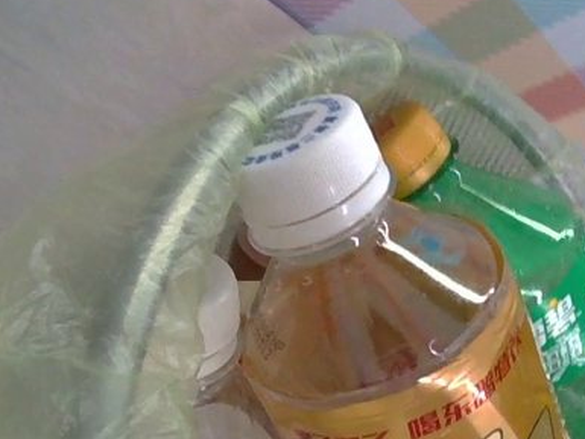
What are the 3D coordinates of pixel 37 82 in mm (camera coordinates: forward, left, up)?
(399, 169, 90)

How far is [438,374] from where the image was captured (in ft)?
0.43

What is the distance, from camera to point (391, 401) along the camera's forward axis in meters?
0.13

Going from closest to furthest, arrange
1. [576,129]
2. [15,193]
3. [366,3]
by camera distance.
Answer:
[15,193]
[366,3]
[576,129]

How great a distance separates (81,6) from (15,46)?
69 millimetres

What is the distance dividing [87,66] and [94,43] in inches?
0.85

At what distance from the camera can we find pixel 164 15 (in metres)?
0.50

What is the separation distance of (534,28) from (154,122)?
17.41 inches

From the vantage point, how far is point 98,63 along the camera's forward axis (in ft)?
1.44

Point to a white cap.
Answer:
[318,178]

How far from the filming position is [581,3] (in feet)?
2.08

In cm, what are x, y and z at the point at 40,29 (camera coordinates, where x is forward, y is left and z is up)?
(41.1, 17.1, 12.8)

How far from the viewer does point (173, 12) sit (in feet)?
1.67

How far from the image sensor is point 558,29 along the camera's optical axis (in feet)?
2.20

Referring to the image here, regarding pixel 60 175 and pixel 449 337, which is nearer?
pixel 449 337

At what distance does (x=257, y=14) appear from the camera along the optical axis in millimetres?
593

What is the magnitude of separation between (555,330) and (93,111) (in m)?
0.35

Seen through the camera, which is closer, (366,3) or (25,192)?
(25,192)
